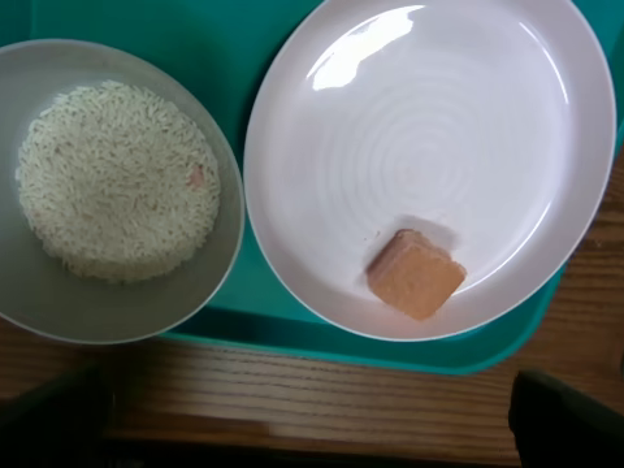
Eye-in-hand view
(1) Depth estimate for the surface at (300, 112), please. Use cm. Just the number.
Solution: 20.2
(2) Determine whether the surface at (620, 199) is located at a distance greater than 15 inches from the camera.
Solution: No.
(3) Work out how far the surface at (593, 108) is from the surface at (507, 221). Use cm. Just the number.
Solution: 7.0
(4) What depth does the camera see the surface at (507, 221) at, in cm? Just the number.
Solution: 23.9
